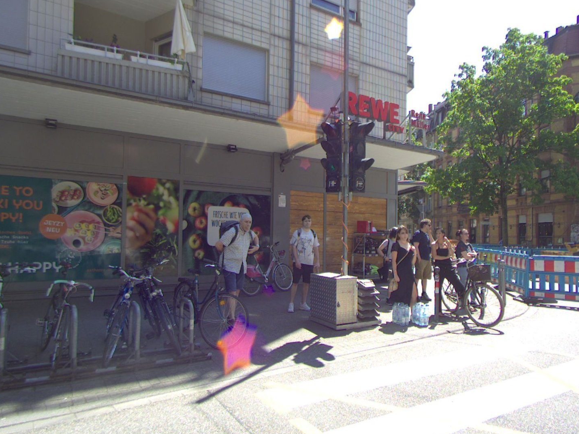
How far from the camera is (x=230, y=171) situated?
32.3 feet

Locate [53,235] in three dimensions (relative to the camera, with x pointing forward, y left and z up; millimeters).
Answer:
(7849, 4673, -347)

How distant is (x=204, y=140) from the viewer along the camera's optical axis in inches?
373

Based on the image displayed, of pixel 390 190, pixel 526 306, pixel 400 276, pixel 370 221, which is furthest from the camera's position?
pixel 390 190

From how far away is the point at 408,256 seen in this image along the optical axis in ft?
23.1

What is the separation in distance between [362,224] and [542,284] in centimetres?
570

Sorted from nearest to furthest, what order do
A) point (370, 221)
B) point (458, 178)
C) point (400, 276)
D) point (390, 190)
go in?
point (400, 276), point (370, 221), point (390, 190), point (458, 178)

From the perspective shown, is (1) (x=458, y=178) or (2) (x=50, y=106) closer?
(2) (x=50, y=106)

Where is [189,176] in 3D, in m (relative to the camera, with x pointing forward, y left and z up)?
(9.32, 2.33, 0.91)

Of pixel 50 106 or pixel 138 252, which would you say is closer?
pixel 50 106

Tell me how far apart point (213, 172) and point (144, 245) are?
229 centimetres

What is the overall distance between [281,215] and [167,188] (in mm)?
2981

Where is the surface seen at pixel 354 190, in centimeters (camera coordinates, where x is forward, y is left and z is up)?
(678, -110, 44)

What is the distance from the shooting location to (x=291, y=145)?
398 inches

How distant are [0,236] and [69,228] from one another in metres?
1.15

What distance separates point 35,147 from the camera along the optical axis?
25.3 ft

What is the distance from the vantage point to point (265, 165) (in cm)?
1038

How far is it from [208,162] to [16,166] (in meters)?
3.82

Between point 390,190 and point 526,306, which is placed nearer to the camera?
point 526,306

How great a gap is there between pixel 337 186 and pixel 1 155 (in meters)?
6.28

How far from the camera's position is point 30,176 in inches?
302

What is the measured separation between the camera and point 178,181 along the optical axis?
30.3 feet

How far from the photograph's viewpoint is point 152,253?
8.83m
